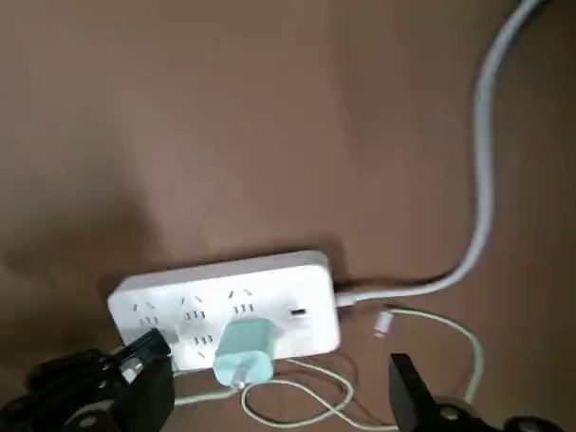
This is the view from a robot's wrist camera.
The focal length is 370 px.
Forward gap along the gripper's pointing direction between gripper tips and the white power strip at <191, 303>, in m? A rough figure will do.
~0.14 m
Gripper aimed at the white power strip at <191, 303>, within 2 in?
no
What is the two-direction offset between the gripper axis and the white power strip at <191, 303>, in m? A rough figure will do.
left by 0.08 m, down by 0.02 m
